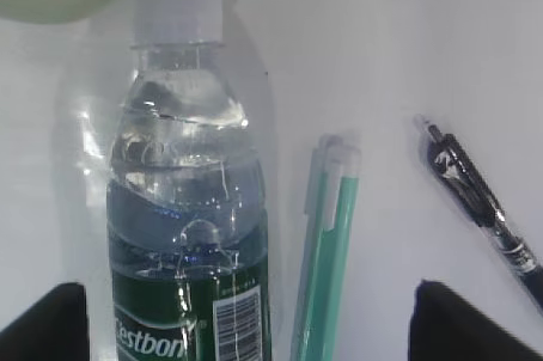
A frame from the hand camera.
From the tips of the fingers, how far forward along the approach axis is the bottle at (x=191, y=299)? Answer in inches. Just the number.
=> 2.7
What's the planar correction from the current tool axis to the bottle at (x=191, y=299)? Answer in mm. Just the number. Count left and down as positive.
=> [+19, +39]
